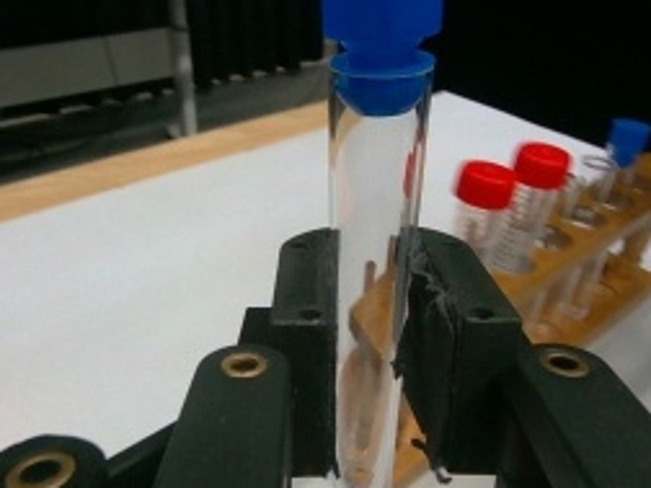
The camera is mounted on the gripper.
- What's the z-distance of the blue cap located at (x=383, y=3) from the camera?
(A) 532 millimetres (B) 253 millimetres (C) 57 millimetres (D) 120 millimetres
- (C)
- What's the z-distance of the spot at pixel (x=401, y=370) from the camera?
(A) 90 millimetres (B) 270 millimetres (C) 469 millimetres (D) 156 millimetres
- (A)
- What's the z-distance of the spot at pixel (x=505, y=468) from the camera?
(A) 19 millimetres (B) 158 millimetres (C) 78 millimetres (D) 39 millimetres
- (C)
- What's the z-distance of the spot at pixel (x=249, y=101) from the camera?
(A) 2341 millimetres (B) 1617 millimetres
- (A)
- What's the z-distance of the spot at pixel (x=249, y=246) from the camera?
(A) 383 millimetres (B) 784 millimetres (C) 1603 millimetres
- (A)
- What's the z-distance of the spot at pixel (x=215, y=127) from the camera?
(A) 1089 millimetres (B) 2106 millimetres
- (B)
